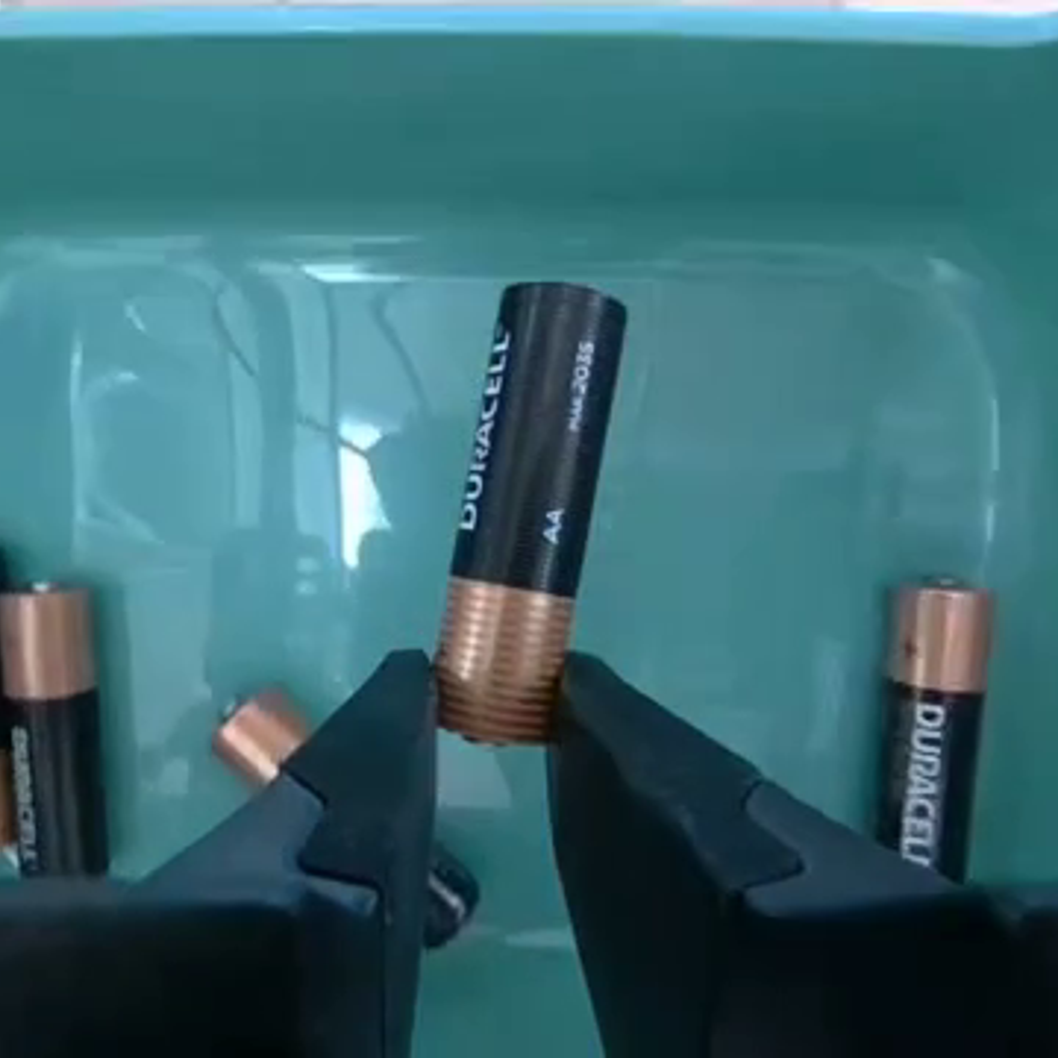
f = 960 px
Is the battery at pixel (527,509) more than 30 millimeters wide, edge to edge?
Nope
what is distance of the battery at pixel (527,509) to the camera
Maybe 98 millimeters.
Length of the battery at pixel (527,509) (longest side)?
Roughly 48 millimeters.
